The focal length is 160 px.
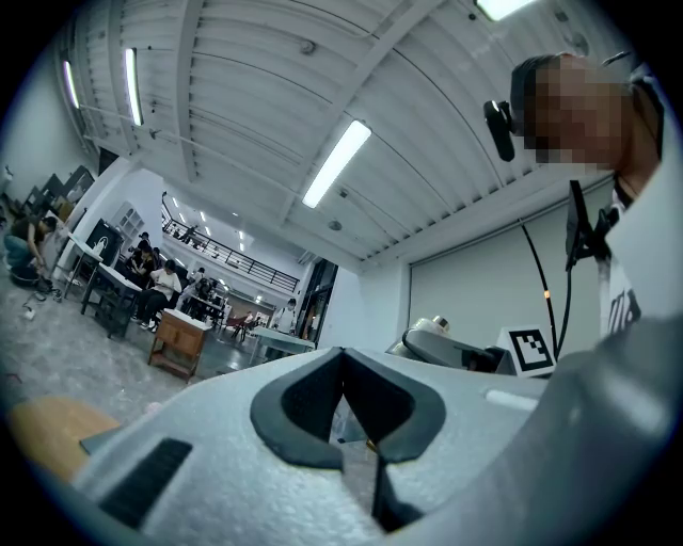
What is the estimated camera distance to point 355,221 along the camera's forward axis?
258.8 cm

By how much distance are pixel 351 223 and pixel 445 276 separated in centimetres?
170.3

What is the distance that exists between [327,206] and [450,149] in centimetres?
181.4

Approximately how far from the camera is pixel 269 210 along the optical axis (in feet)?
9.112

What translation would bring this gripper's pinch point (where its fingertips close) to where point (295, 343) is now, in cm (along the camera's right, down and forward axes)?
(-100.2, 157.3, 307.9)

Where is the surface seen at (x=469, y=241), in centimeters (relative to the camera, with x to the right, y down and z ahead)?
(179.2, -37.6, 190.4)

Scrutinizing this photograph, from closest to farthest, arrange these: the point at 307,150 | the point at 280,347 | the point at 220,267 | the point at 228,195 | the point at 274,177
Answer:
the point at 307,150 → the point at 274,177 → the point at 228,195 → the point at 280,347 → the point at 220,267

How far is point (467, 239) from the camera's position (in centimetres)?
187.6

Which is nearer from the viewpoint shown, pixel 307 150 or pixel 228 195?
pixel 307 150

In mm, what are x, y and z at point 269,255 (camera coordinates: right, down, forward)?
(-2540, -454, 5386)

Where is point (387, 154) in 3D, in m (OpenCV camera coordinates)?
(0.510, -1.258, 1.517)

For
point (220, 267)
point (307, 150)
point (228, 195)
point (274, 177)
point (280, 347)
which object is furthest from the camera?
point (220, 267)

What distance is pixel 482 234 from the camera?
1.711 metres

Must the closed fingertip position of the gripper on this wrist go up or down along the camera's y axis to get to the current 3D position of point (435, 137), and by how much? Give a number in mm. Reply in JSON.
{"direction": "up", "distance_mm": 1366}

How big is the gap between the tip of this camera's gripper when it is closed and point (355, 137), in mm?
1578

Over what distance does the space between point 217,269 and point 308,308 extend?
3.540 meters

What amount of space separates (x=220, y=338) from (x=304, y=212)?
3.956m

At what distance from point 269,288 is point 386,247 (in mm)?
4040

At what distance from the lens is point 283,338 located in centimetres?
295.3

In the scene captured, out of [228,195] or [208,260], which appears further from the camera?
[208,260]

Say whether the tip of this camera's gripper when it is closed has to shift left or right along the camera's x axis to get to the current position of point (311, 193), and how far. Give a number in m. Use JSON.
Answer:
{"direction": "left", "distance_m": 0.375}

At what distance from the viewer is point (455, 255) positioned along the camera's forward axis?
2.106 metres

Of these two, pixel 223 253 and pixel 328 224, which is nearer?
pixel 328 224

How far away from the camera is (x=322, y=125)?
4.320ft

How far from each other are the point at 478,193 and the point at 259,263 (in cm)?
587.1

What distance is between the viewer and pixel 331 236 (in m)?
3.102

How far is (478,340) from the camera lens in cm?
141.1
